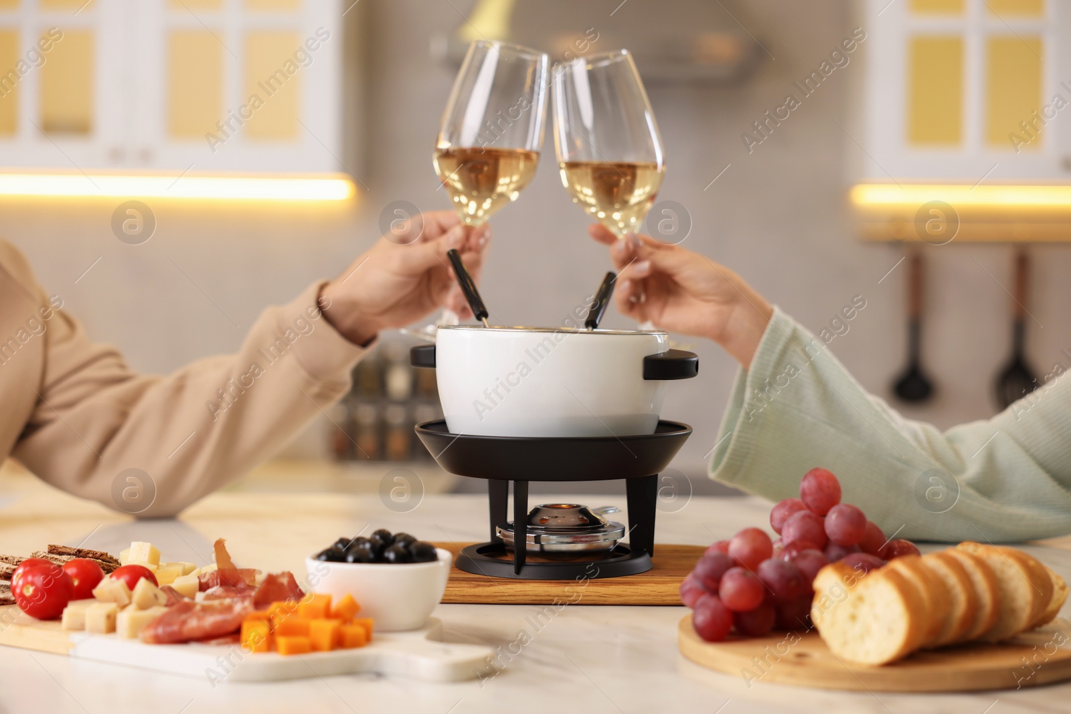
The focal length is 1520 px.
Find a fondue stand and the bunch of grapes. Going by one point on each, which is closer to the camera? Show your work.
Fondue stand: at (560, 469), depth ≈ 111.7 cm
Bunch of grapes: at (783, 563), depth ≈ 99.8 cm
Depths: 99.8 < 111.7
Closer: bunch of grapes
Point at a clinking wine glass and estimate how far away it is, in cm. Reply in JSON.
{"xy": [490, 130], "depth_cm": 129.1}
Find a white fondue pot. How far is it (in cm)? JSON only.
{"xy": [551, 379], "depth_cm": 112.4}
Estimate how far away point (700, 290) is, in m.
1.495
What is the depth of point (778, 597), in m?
0.992
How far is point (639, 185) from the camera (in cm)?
133.2
